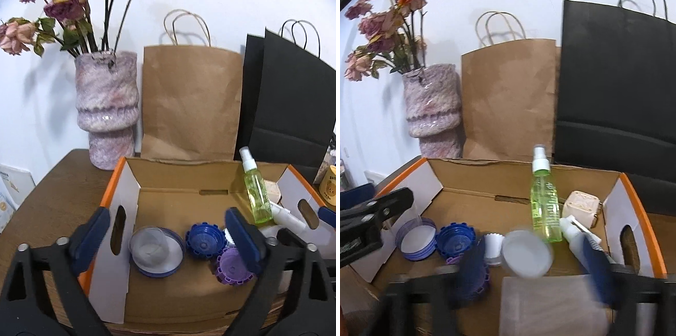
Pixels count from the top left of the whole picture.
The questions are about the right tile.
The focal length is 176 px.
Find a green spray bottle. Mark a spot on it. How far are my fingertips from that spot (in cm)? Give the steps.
Where the fingertips would meet: pixel (536, 236), depth ≈ 12.9 cm
Green spray bottle: pixel (544, 206), depth ≈ 19.8 cm
Ahead = object depth − fingertip depth = 19.8 − 12.9 = 6.9 cm
Right of the fingertips ≈ 1.0 cm
Down from the fingertips ≈ -1.6 cm
Straight-line distance = √(ahead² + right² + down²) = √(6.9² + 1.0² + (-1.6)²) = 7.2 cm
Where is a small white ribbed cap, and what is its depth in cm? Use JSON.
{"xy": [491, 247], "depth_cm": 18.3}
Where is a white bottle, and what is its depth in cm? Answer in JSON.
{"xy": [575, 230], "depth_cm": 19.9}
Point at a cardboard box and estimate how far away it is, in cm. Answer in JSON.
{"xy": [468, 176], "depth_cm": 27.4}
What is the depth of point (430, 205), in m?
0.260
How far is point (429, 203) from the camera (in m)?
0.259
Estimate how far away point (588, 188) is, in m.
0.248
